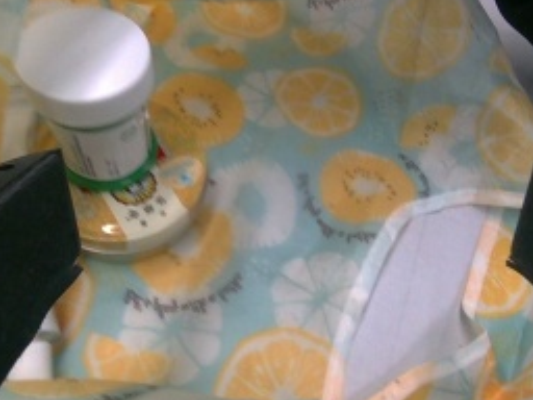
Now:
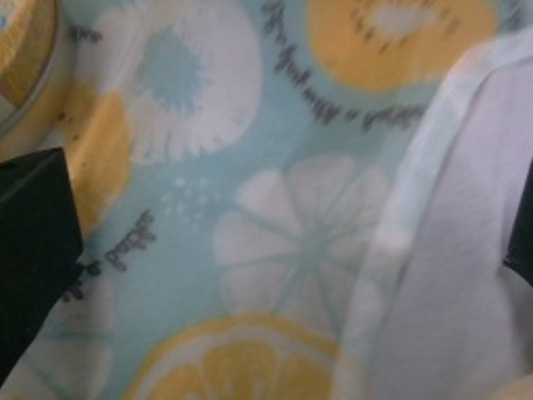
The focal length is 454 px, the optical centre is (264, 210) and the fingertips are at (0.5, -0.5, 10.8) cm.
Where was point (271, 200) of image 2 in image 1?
[299, 273]
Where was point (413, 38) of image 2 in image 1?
[373, 197]
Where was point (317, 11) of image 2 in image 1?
[325, 179]
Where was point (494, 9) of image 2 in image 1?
[414, 185]
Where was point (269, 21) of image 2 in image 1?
[301, 183]
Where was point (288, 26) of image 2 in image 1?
[310, 186]
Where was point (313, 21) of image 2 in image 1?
[323, 184]
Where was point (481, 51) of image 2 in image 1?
[407, 206]
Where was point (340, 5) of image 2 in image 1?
[337, 177]
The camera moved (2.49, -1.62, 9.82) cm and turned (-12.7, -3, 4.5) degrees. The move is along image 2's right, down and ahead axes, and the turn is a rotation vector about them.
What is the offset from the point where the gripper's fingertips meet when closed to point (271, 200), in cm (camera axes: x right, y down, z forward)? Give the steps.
In image 1: (299, 273)
Lens distortion: small
Without the rotation = (299, 273) rotated by (12.7, 3, -4.5) degrees = (324, 168)
Shift in x = 324 - 271 = 53 px
Pixels from centre = 324 - 264 = 60 px
Depth = (focal length * move right - pixels from centre * move ahead) / shift = (454 * 2.49 - 60 * 9.82) / 53 = (1130.46 - 589.2) / 53 = 541.26 / 53 = 10.2 cm
Right of the camera = (x - centre x) * depth / focal length = (271 - 264) * 10.2 / 454 = 0.2 cm
Down from the camera = (y - centre y) * depth / focal length = (200 - 210) * 10.2 / 454 = -0.2 cm
From the fingertips = (right, down, depth) - fingertips = (0.2, -0.2, 10.2) - (0.5, -0.5, 10.8) = (-0.3, 0.3, -0.6) cm
Between the fingers? yes
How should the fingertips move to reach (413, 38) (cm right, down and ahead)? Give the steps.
In image 1: (373, 197)
Lens distortion: small
Without the rotation = (373, 197) rotated by (12.7, 3, -4.5) degrees = (397, 83)
Shift in y = 83 - 38 = 45 px
Pixels from centre = 83 - 210 = -127 px
Depth = (focal length * move down - pixels from centre * move ahead) / shift = (454 * (-1.62) - (-127) * 9.82) / 45 = (-735.48 - (-1247.14)) / 45 = 511.66 / 45 = 11.4 cm
Right of the camera = (x - centre x) * depth / focal length = (413 - 264) * 11.4 / 454 = 3.7 cm
Down from the camera = (y - centre y) * depth / focal length = (38 - 210) * 11.4 / 454 = -4.3 cm
From the fingertips = (right, down, depth) - fingertips = (3.7, -4.3, 11.4) - (0.5, -0.5, 10.8) = (3.2, -3.8, 0.6) cm
Between the fingers? no
